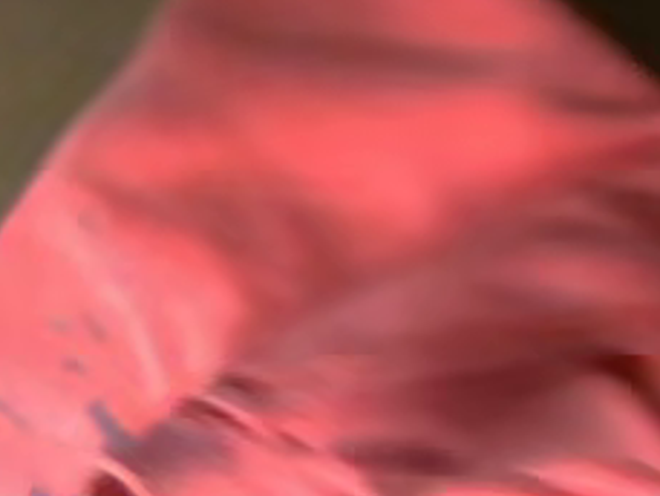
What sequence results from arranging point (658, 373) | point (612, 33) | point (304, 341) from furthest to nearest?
point (612, 33) > point (304, 341) > point (658, 373)

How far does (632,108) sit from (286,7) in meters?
0.07

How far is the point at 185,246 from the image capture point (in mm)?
184

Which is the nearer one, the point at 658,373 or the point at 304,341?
the point at 658,373

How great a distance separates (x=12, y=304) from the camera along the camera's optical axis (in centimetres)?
21.2

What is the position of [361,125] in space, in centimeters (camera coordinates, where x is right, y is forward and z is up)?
(0.6, 17.5, 2.2)

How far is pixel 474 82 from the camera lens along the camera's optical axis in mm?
169

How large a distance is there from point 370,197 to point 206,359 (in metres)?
0.04

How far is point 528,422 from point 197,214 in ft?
0.26

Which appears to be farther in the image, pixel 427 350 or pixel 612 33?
pixel 612 33

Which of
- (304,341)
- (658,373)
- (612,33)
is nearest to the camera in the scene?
(658,373)

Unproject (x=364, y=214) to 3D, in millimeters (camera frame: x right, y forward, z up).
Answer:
(6, 171, 6)

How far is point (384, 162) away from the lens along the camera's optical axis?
17.2cm

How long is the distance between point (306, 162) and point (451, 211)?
0.03 m

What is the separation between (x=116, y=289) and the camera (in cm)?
19.2

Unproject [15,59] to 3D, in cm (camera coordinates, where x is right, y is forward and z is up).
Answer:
(-9.7, 29.6, 5.8)

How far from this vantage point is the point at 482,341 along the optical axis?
153 millimetres

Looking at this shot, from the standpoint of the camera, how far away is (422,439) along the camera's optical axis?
14.9cm

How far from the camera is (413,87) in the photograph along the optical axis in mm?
173

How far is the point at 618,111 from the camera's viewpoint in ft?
0.52

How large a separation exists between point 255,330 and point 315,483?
32 millimetres

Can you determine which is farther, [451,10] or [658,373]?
[451,10]

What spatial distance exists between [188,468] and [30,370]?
6.2 cm
